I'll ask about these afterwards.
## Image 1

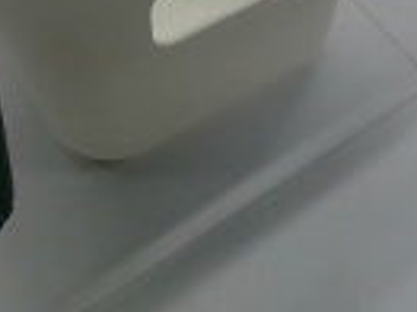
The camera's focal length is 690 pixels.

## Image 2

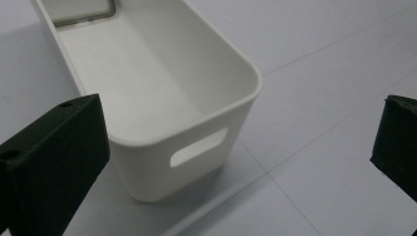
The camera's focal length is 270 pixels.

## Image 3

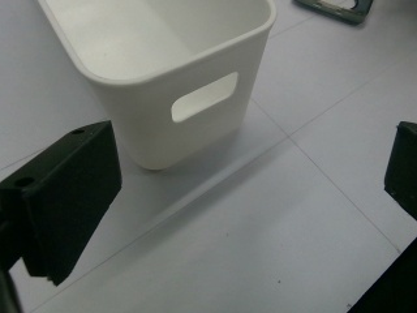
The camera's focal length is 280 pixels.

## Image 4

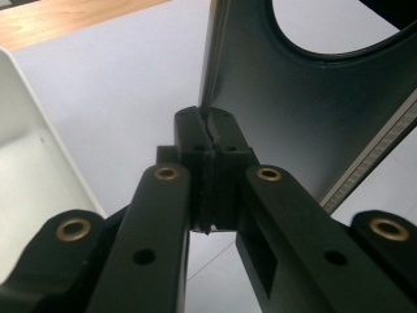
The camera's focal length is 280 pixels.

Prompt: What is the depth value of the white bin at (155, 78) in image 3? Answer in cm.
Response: 11.6

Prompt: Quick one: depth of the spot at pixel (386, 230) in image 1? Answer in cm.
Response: 18.8

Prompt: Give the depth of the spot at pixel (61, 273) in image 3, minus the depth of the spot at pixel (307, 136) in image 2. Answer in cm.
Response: -18.8

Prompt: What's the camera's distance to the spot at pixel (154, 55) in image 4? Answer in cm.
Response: 33.6

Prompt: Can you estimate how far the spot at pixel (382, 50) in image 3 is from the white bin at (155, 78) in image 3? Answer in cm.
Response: 24.9

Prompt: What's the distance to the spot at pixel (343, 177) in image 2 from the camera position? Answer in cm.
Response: 23.5

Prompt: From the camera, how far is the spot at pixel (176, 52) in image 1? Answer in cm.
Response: 15.8

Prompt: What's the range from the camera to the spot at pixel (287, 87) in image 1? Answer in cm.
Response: 20.9

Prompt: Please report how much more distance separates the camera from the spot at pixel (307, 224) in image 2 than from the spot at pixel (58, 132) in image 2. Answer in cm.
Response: 13.8

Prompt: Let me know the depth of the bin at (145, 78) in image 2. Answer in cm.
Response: 28.1

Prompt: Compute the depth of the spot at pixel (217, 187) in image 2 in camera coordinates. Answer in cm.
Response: 21.8

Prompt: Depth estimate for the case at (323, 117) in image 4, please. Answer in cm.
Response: 14.2

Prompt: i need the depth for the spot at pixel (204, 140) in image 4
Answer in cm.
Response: 9.5

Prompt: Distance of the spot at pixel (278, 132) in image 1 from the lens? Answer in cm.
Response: 20.2

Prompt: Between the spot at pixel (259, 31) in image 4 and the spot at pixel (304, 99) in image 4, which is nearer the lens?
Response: spot at pixel (259, 31) in image 4

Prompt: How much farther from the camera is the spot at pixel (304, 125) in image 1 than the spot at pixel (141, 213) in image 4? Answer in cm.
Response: 13.9

